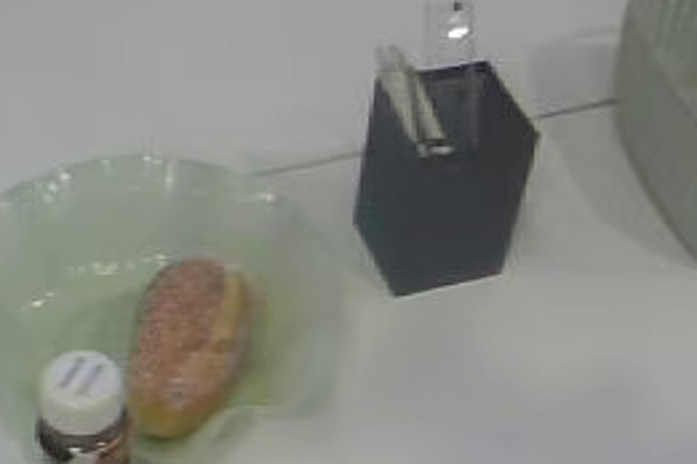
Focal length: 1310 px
If you measured both the pen holder near (x=447, y=158) and the bread near (x=193, y=313), which would turn out narrower? the bread
The pen holder near (x=447, y=158) is fixed in place; which horizontal direction should the bread near (x=193, y=313) be shifted to reach it? right
The bread near (x=193, y=313) remains still. In the picture, must the pen holder near (x=447, y=158) travel down or up to get to it? down
